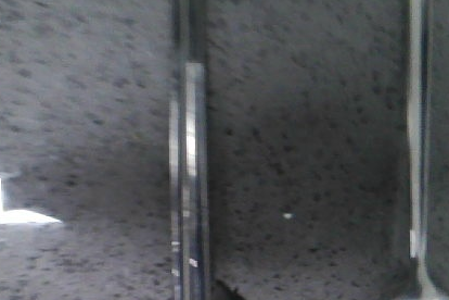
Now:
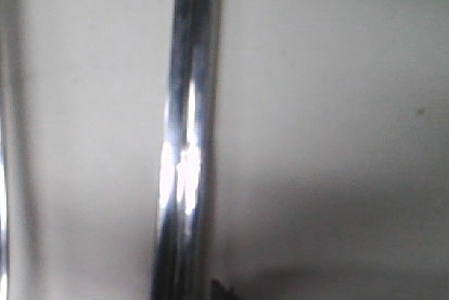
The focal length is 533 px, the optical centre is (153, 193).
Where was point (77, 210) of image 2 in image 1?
out of view
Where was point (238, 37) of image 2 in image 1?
out of view
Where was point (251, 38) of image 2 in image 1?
out of view
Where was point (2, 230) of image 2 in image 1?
out of view
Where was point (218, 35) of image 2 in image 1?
out of view
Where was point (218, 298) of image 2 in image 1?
on the gripper
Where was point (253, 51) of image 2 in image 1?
out of view
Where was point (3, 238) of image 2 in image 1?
out of view
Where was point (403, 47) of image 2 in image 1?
out of view
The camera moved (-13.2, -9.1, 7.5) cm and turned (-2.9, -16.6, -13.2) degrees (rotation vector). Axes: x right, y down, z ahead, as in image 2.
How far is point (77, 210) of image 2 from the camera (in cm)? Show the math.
Same point in image 1: out of view, so can't triangulate
Depth by eye ≈ 13.6 cm
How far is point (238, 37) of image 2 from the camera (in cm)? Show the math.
Same point in image 1: out of view, so can't triangulate
Depth by eye ≈ 11.5 cm
